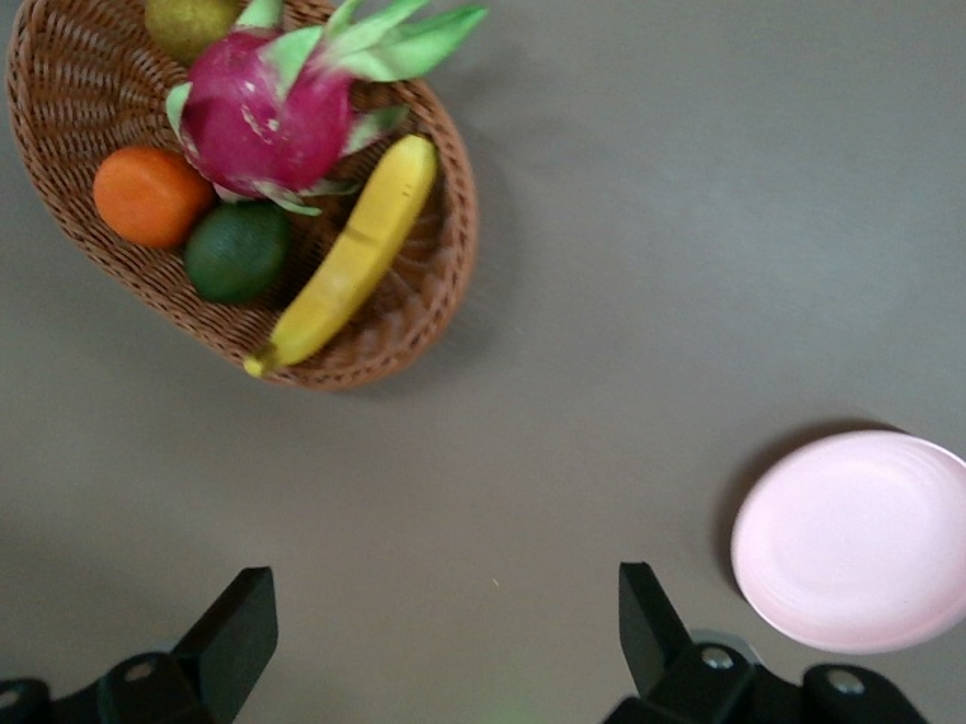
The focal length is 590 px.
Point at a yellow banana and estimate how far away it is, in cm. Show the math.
Position in the image: (387, 210)
Opposite edges: (281, 365), (431, 144)
Apparent size = √((431 − 281)² + (365 − 144)²) = 267 px
Physical size ≈ 18.3 cm
Distance from the camera = focal length × physical size / apparent size = 590 × 18.3 / 267 = 40.4 cm
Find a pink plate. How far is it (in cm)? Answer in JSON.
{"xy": [850, 534], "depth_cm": 47.9}
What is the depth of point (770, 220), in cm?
42.8
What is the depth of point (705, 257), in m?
0.440
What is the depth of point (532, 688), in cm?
56.5
